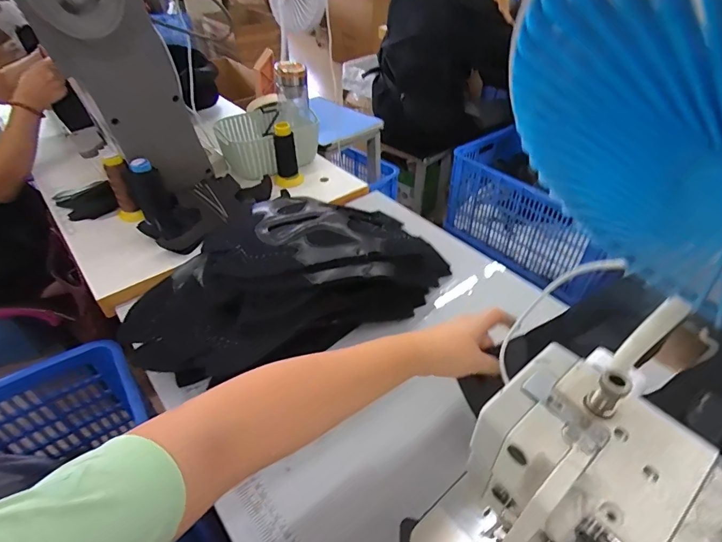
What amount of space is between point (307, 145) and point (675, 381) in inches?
31.79

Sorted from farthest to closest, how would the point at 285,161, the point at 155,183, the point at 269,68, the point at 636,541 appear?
the point at 269,68
the point at 285,161
the point at 155,183
the point at 636,541

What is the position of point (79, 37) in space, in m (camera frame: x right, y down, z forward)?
(-0.396, -0.329, 0.590)

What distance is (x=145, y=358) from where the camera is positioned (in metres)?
0.537

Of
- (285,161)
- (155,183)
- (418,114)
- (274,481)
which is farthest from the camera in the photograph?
(418,114)

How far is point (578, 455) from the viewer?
231 millimetres

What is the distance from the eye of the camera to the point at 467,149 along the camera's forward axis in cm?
138.0

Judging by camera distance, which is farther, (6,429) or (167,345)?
(6,429)

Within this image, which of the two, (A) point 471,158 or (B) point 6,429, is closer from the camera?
(B) point 6,429

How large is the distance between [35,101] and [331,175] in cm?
67.4

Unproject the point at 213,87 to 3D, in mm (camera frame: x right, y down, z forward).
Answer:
(-439, -546, 1233)

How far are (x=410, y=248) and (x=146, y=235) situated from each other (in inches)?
17.66

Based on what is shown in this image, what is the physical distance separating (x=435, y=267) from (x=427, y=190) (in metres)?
1.392

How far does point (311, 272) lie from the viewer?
1.738 ft

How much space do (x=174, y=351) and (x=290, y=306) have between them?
160mm

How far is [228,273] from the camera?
0.539m

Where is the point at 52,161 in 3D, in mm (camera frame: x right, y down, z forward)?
(-691, -246, 940)

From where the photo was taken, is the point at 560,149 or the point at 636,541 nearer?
the point at 560,149

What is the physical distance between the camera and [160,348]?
1.775 feet

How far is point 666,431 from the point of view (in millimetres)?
238

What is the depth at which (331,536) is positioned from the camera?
408 millimetres

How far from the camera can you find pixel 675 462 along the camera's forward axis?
0.739ft

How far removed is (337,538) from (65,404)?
67.6cm
